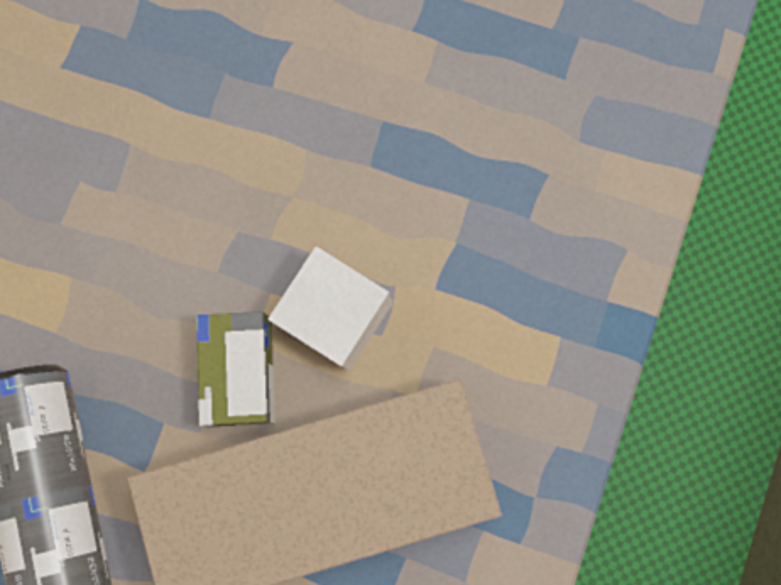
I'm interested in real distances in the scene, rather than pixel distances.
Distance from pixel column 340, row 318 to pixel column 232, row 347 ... 6 cm
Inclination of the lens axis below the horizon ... 82°
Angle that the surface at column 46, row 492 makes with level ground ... 24°
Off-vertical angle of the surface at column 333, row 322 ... 90°
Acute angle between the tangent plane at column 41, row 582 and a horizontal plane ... 1°
